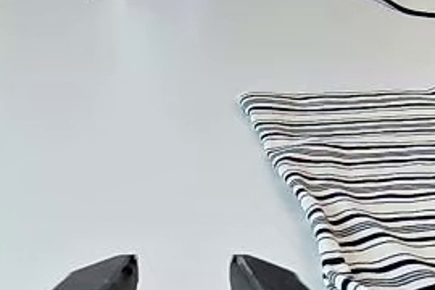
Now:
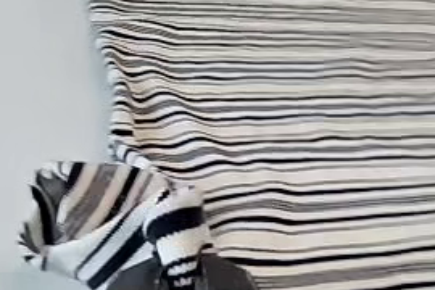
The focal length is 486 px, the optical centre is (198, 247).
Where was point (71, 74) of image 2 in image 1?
[248, 196]
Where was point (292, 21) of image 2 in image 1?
out of view
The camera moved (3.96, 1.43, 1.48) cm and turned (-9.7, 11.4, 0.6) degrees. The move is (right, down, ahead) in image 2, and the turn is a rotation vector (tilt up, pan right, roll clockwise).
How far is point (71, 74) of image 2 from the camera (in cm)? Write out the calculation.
Match in image 1: (248, 196)
Lens distortion: small
With the camera's turn undone = (248, 196) rotated by (9.7, -11.4, -0.6) degrees = (150, 110)
Parallax in x = 150 - 71 = 79 px
Pixels from centre = 150 - 198 = -48 px
Depth = (focal length * move right - pixels from centre * move ahead) / parallax = (486 * 3.96 - (-48) * 1.48) / 79 = (1924.56 - (-71.04)) / 79 = 1995.6 / 79 = 25.3 cm
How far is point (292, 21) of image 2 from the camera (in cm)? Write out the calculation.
Match in image 1: out of view, so can't triangulate
Depth by eye ~ 32.9 cm
